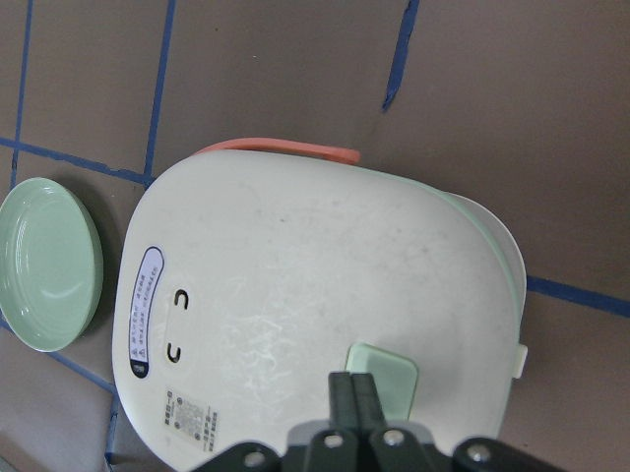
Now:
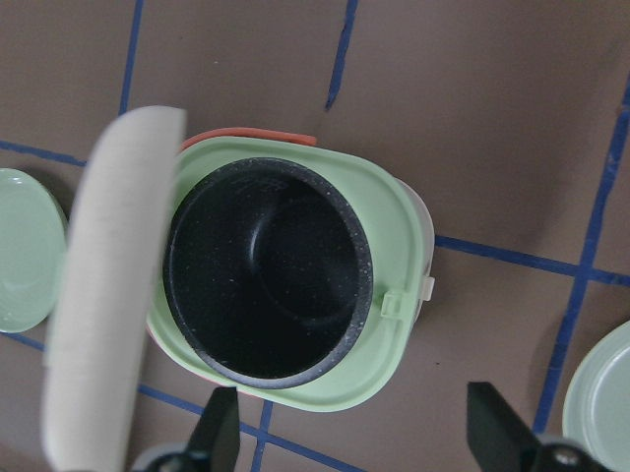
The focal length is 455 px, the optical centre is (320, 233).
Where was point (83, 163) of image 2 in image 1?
[115, 173]
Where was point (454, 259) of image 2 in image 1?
[552, 309]
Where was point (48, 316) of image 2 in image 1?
[81, 334]
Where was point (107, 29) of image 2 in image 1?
[141, 23]
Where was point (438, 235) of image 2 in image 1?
[530, 276]
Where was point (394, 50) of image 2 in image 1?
[474, 31]
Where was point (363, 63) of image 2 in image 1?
[433, 49]
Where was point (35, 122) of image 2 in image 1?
[71, 128]
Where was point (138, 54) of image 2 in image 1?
[171, 50]
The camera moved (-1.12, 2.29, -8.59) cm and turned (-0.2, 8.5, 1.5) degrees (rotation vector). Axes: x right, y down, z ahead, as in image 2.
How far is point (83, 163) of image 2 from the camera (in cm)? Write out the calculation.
Match in image 1: (115, 173)
Lens distortion: small
Without the rotation = (115, 173) rotated by (0.2, -8.5, -1.5) degrees = (25, 173)
Shift in x = 25 − 83 = -58 px
Pixels from centre = 25 − 320 = -295 px
Depth = (focal length × move right − pixels from centre × move ahead) ÷ shift = (455 × (-1.12) − (-295) × (-8.59)) ÷ (-58) = (-509.6 − 2534.05) ÷ (-58) = -3043.65 ÷ (-58) = 52.5 cm
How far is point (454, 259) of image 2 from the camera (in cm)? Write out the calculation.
Match in image 1: (552, 309)
Lens distortion: small
Without the rotation = (552, 309) rotated by (0.2, -8.5, -1.5) degrees = (474, 298)
Shift in y = 298 − 259 = 39 px
Pixels from centre = 298 − 233 = 65 px
Depth = (focal length × move down − pixels from centre × move ahead) ÷ shift = (455 × 2.29 − 65 × (-8.59)) ÷ 39 = (1041.95 − (-558.35)) ÷ 39 = 1600.3 ÷ 39 = 41.0 cm
